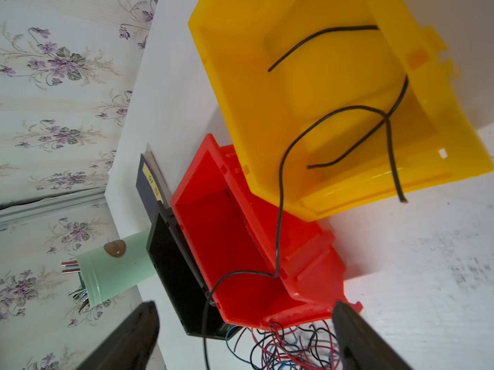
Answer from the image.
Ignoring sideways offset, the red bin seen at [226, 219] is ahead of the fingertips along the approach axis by 190 millimetres.
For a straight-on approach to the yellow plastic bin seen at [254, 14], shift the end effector 10 millimetres to the right and 118 millimetres up.
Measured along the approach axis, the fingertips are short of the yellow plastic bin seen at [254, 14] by 173 millimetres.
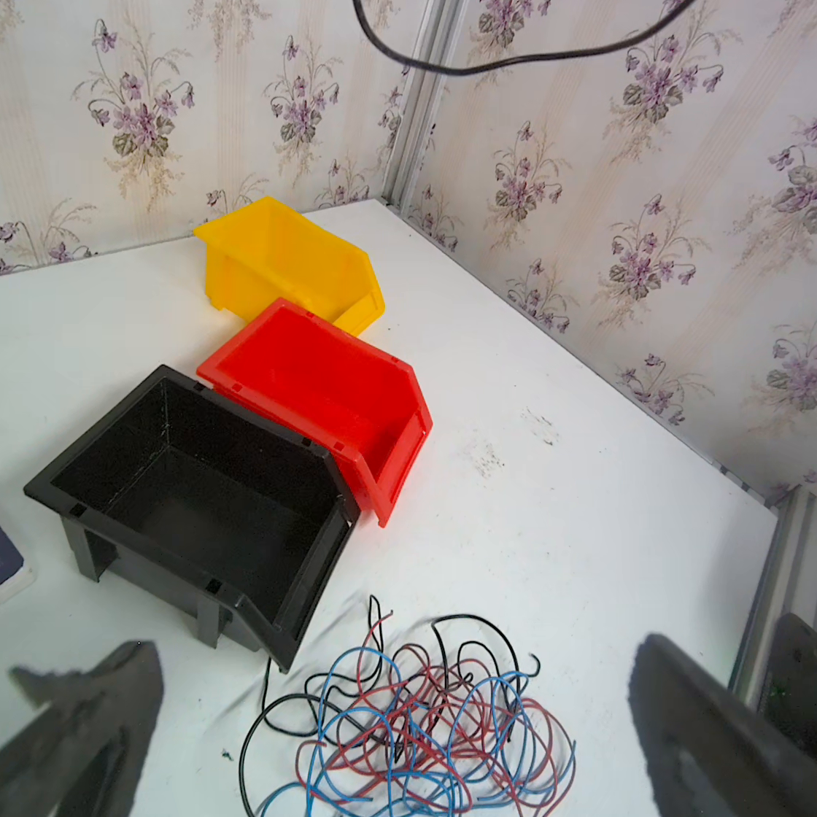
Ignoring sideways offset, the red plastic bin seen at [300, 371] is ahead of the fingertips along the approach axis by 372 millimetres.
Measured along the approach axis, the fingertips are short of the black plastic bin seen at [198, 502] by 240 millimetres.
